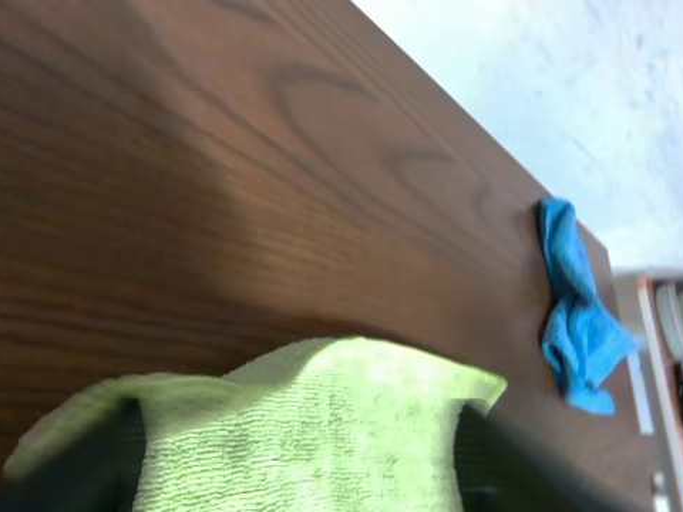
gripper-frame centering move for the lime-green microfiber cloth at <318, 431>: right by 0.01 metres, down by 0.08 metres
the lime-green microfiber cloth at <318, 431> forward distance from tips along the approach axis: 0.08 metres
